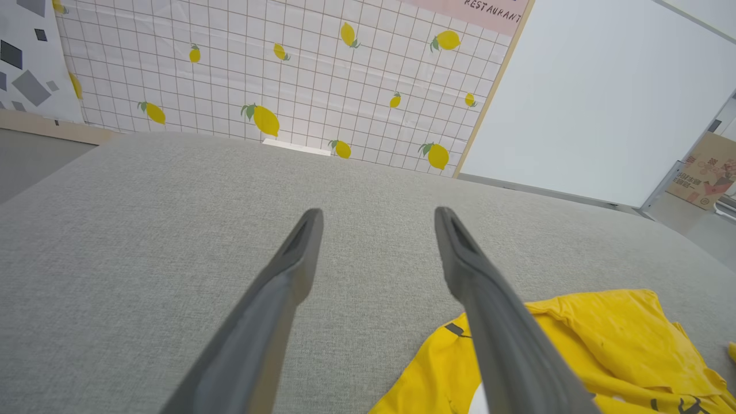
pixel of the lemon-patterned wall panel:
x=287, y=74
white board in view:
Yes.
